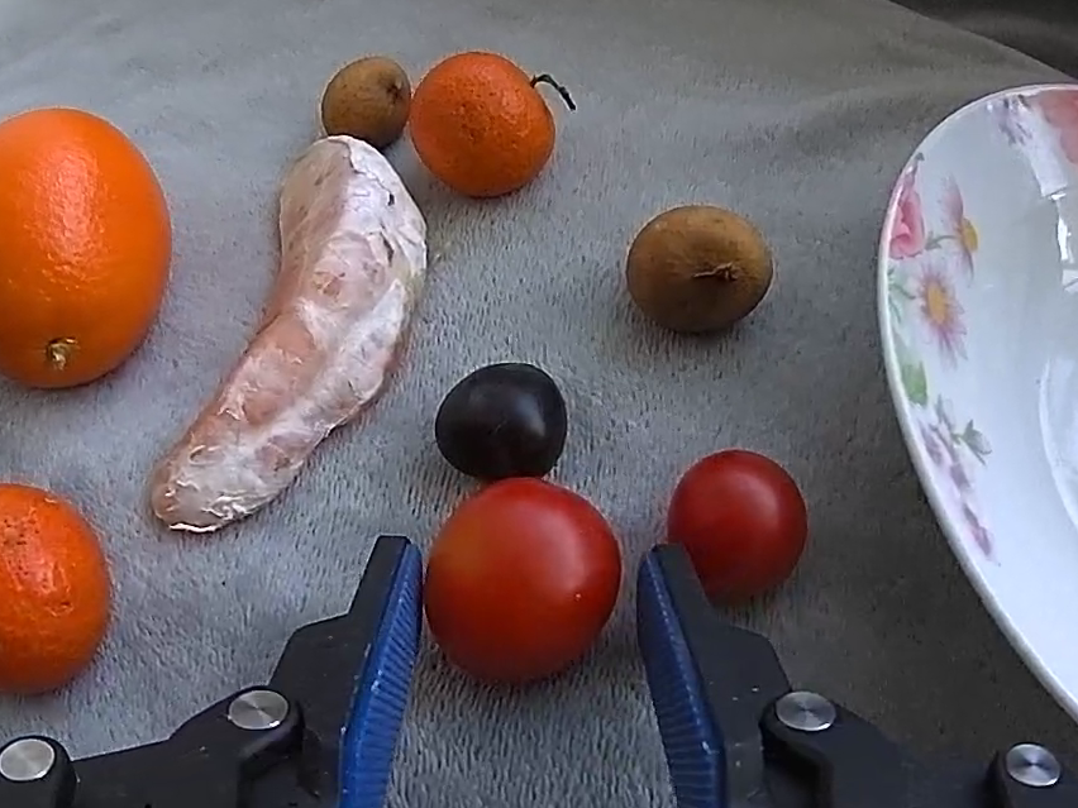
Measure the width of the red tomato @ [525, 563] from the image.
~2.8 cm
